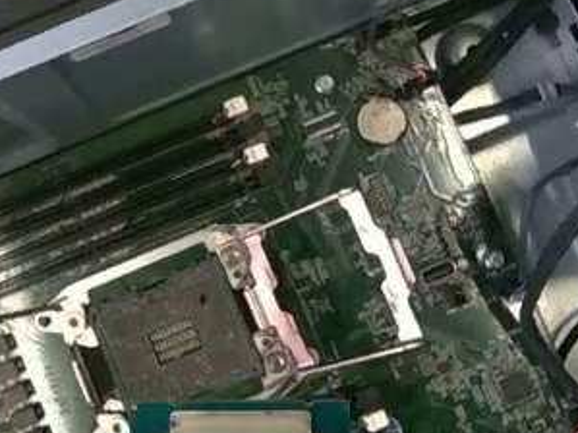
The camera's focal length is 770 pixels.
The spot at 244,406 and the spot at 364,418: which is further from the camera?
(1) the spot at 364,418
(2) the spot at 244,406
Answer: 1
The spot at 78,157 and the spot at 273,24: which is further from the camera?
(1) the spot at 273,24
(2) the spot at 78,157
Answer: 2
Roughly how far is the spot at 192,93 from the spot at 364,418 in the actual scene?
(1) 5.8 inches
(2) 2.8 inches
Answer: 1
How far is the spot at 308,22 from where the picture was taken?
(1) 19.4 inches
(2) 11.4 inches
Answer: 2
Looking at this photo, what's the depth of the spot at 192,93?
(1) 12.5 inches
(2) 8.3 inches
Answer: 1
